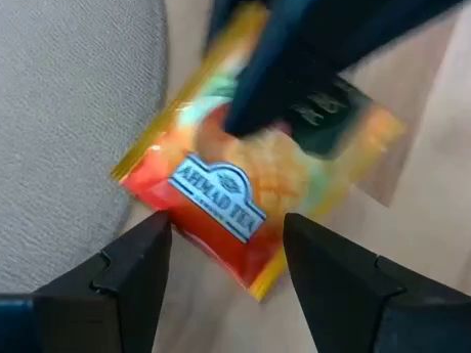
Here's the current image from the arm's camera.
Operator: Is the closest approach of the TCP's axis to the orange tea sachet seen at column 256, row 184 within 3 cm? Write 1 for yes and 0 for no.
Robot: 1
